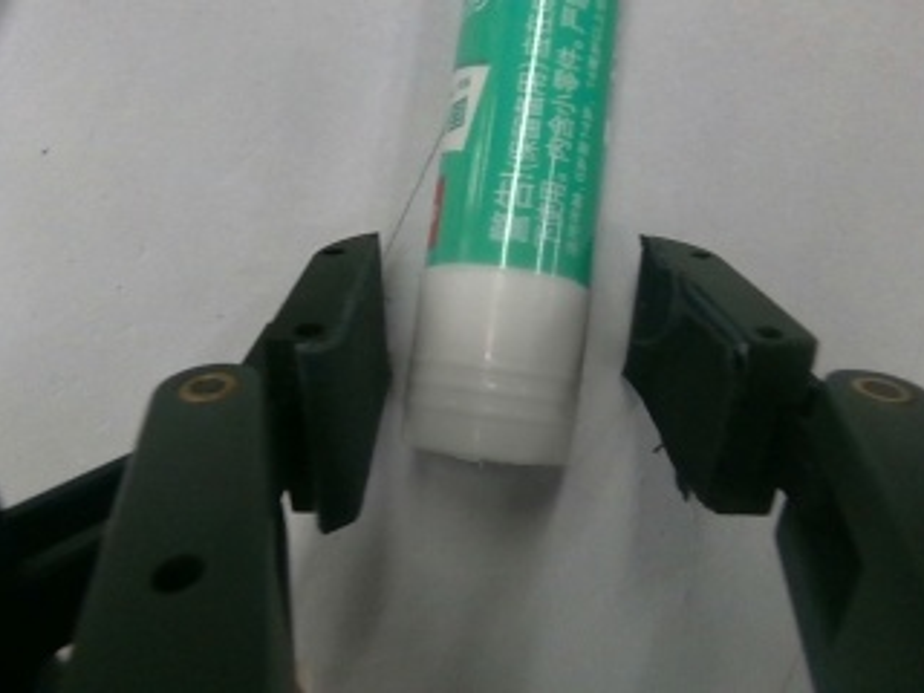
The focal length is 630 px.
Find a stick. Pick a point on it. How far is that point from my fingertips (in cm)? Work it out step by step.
Where the fingertips would meet: pixel (495, 319), depth ≈ 10.8 cm
Stick: pixel (512, 186), depth ≈ 8.4 cm
Forward = object depth - fingertip depth = 8.4 - 10.8 = -2.4 cm
Right of the fingertips ≈ 0.1 cm
Down from the fingertips ≈ -1.7 cm
Distance = √(forward² + right² + down²) = √((-2.4)² + 0.1² + (-1.7)²) = 2.9 cm
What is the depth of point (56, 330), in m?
0.11
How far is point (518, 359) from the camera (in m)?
0.08
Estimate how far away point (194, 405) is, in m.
0.07
